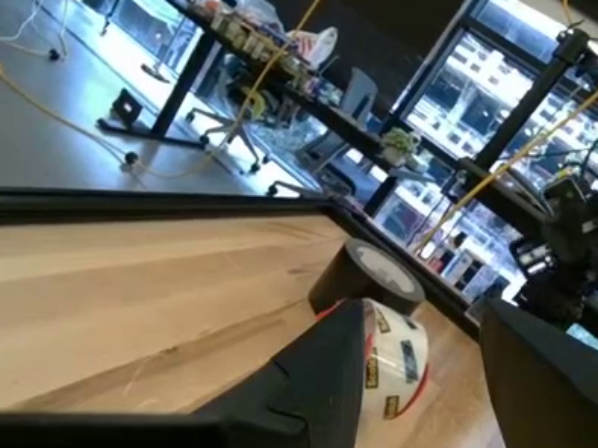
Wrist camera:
Depth ordering question: point column 573, row 186 in front of point column 400, row 67 relative to the camera? Answer yes or no.
yes

Depth to point column 453, row 386, please.
21.9 in

i need the depth for point column 447, row 74
146.2 in

Depth reading at point column 103, row 192?
18.0 in

How far does point column 554, row 306 sit from point column 400, row 67?
132.6 in

Quick one: depth of point column 554, row 306?
25.8 in

Depth to point column 377, row 404, please.
14.4 in

